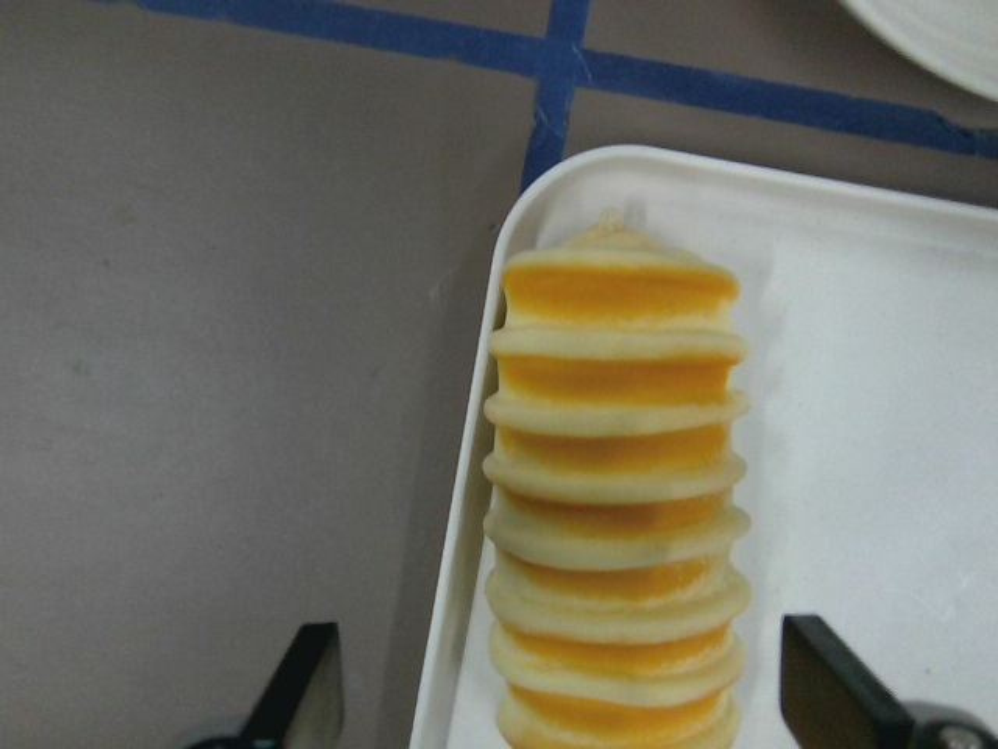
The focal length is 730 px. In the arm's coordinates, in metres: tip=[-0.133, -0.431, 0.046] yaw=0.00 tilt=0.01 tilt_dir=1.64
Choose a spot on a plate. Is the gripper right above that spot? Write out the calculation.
Plate: at (867, 308)
Going straight down, the gripper lands at: (551, 608)
Gap right in the picture ~ 0.091 m
Gap up in the picture ~ 0.070 m
Picture right, in the arm's axes = (cos(yaw), sin(yaw)) = (cos(0.00), sin(0.00)) = (1.000, 0.000)
Picture up, in the arm's axes = (-sin(yaw), cos(yaw)) = (0.000, 1.000)
Move = gap right * picture right + gap up * picture up = 0.091 * (1.000, 0.000) + 0.070 * (0.000, 1.000) = (0.091, 0.070) m
Goal = tip + move = (-0.133, -0.431) + (0.091, 0.070) = (-0.042, -0.361) m
Length of the move = sqrt(0.091**2 + 0.070**2) = 0.115 m
Lined up (within 0.02 m)? 0.115 >= 0.02, so no
